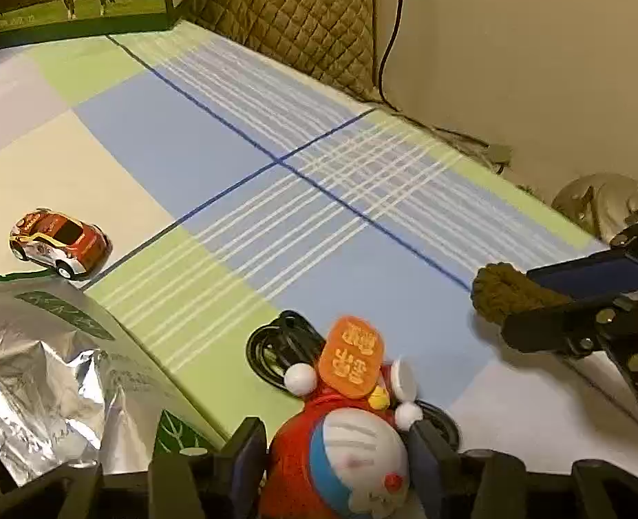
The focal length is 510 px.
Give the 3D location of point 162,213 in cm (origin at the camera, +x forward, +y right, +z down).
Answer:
(28.6, -9.0, -2.7)

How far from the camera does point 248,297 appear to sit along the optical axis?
0.248 meters

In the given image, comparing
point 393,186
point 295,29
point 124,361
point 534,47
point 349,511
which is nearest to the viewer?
point 349,511

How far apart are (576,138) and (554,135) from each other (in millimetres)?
39

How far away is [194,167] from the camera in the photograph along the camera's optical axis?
31.2 cm

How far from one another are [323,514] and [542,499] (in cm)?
5.8

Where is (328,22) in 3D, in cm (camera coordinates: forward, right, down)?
(79.7, 1.3, -39.7)

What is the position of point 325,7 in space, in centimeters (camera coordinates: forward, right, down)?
(77.7, 0.8, -41.5)

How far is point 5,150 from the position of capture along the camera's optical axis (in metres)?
0.332

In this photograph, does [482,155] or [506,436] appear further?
[482,155]

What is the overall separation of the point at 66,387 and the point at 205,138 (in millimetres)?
210

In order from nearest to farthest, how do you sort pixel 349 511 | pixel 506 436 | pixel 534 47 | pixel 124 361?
pixel 349 511 < pixel 124 361 < pixel 506 436 < pixel 534 47

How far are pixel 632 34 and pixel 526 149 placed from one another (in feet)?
0.946

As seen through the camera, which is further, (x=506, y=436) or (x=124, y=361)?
(x=506, y=436)

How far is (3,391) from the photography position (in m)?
0.166

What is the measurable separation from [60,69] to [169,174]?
212mm

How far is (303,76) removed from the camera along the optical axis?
38.5 centimetres

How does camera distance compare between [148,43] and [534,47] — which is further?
[534,47]

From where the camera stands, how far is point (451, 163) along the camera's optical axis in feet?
1.045

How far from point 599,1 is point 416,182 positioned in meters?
0.537

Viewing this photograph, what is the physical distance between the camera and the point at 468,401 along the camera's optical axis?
0.697 ft

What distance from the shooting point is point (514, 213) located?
291 millimetres

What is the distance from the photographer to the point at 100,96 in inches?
14.62
